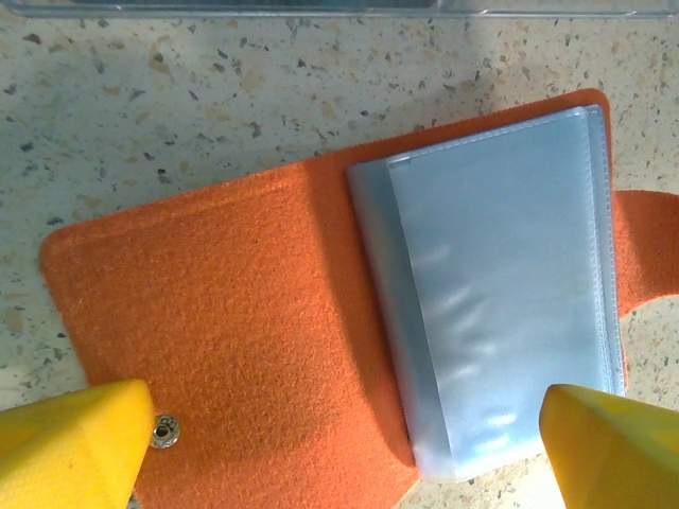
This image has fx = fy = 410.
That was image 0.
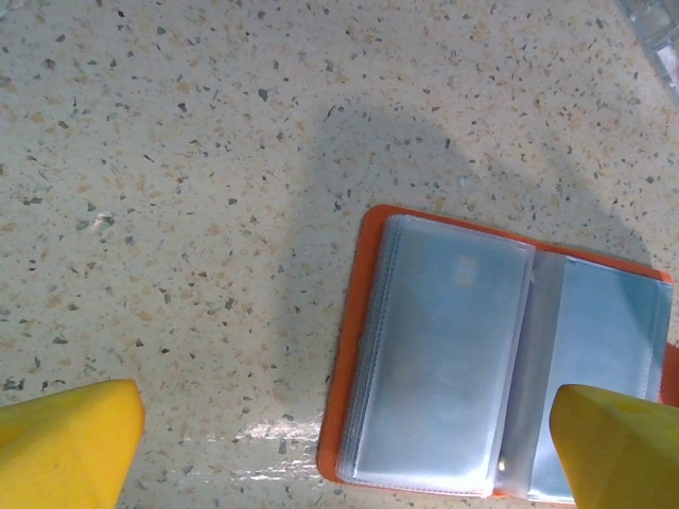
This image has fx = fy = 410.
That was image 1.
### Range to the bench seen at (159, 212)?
around 137 millimeters

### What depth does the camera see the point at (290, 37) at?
around 149 millimeters

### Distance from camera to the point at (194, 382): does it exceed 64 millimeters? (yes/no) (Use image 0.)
yes

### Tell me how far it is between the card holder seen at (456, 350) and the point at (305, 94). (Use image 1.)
around 108 millimeters

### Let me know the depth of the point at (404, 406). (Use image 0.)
around 119 millimeters

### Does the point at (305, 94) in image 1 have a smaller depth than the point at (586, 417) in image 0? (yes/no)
no

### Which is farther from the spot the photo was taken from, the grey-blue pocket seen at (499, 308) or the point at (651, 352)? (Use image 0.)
the point at (651, 352)

